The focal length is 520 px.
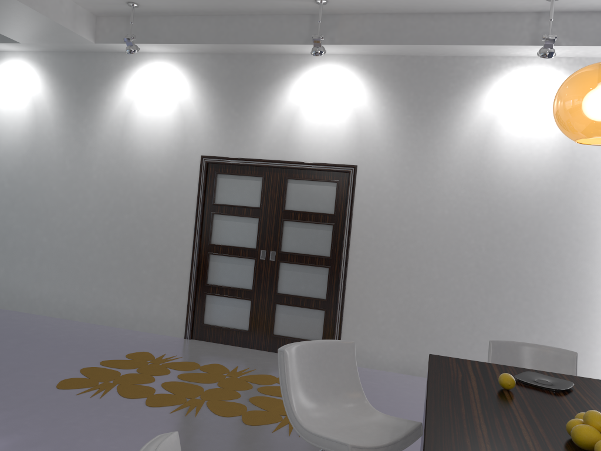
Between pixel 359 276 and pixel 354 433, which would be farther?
pixel 359 276

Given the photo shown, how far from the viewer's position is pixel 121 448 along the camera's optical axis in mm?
3069

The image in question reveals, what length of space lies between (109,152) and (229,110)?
61.5 inches

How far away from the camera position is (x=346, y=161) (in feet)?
17.7

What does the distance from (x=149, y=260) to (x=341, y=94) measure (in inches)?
112

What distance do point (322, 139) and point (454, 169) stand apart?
1.38 m

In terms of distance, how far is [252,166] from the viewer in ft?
18.7

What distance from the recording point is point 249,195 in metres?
5.71

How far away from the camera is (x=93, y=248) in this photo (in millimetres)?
6151

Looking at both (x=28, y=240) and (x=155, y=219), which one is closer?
(x=155, y=219)

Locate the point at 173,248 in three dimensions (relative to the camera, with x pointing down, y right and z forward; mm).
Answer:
(256, -1437, 5888)

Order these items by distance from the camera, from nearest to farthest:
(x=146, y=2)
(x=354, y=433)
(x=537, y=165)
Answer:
(x=354, y=433) < (x=537, y=165) < (x=146, y=2)

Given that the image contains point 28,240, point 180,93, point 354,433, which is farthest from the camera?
point 28,240

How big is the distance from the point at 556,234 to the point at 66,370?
4.55 metres

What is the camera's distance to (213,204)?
5.79m

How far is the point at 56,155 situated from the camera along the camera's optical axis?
20.7ft

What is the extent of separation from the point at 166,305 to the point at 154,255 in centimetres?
58

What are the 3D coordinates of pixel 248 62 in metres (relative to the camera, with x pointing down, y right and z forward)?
(-1.78, -0.57, 5.70)

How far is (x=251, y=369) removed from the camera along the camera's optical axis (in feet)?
16.1

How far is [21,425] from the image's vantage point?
10.7 feet

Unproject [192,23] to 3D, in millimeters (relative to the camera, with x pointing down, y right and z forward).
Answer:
(-2146, -1146, 5540)

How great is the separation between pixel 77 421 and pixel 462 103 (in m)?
4.29

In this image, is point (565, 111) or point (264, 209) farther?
point (264, 209)
